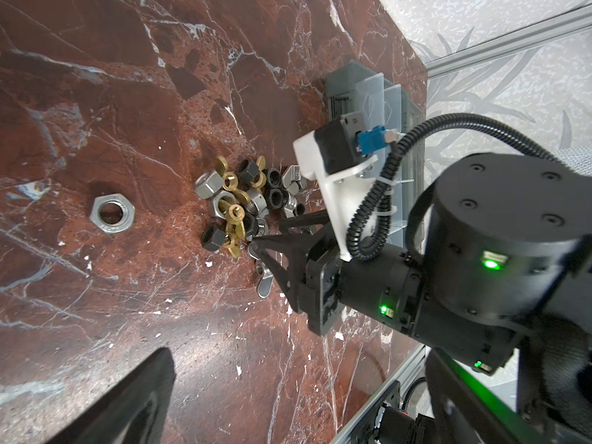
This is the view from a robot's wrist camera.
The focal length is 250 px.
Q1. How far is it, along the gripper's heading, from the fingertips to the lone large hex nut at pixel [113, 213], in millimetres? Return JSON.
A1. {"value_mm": 97}

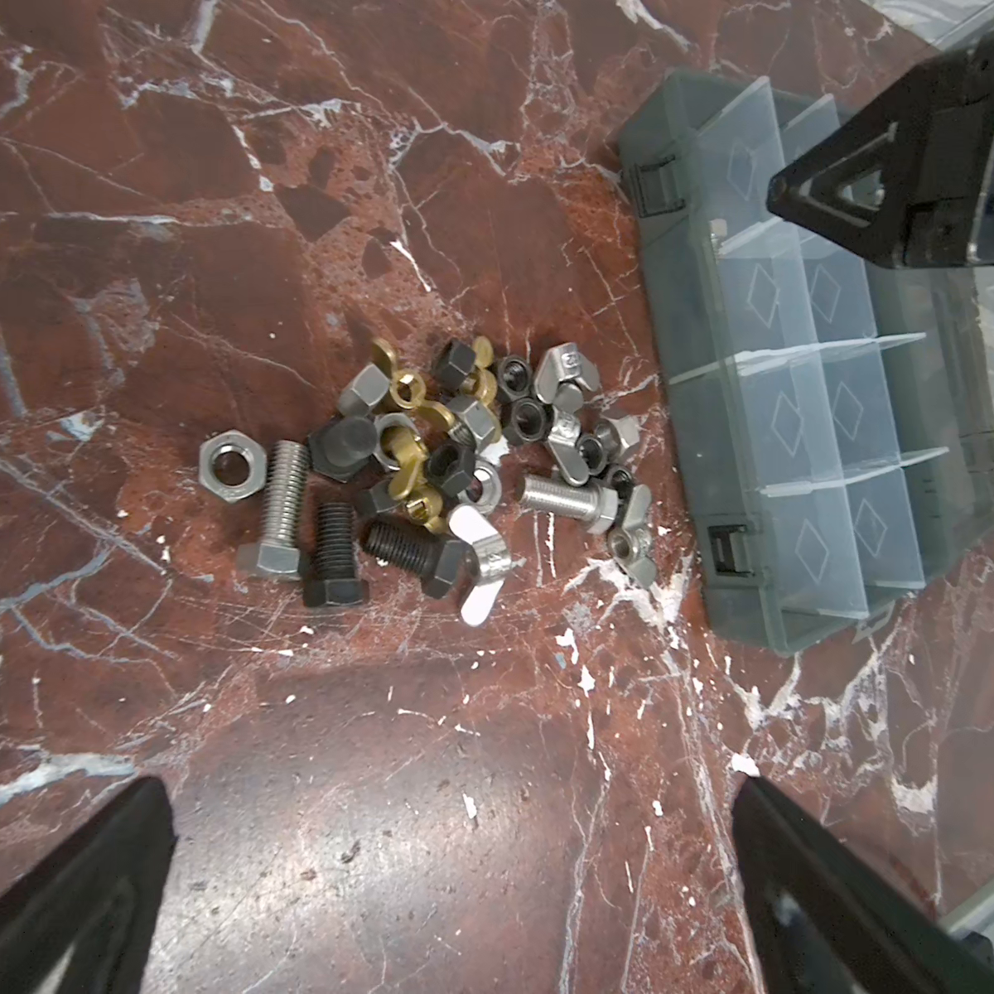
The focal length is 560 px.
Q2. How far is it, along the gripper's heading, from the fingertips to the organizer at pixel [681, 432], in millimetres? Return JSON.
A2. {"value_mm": 246}

